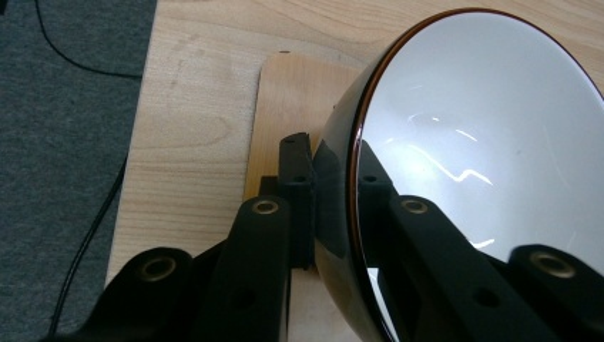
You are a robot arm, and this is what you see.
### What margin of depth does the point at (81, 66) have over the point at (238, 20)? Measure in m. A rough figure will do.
0.57 meters

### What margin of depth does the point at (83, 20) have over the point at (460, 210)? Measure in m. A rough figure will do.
0.58 meters

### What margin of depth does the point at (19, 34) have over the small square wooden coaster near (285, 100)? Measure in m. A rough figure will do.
0.55 meters

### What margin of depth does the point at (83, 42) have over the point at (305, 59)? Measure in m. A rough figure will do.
0.58 meters

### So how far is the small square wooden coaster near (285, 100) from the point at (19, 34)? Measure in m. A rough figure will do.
0.89 meters

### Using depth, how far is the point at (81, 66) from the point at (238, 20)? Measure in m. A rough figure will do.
0.78 meters

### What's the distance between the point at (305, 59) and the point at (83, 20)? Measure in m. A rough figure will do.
0.85 meters

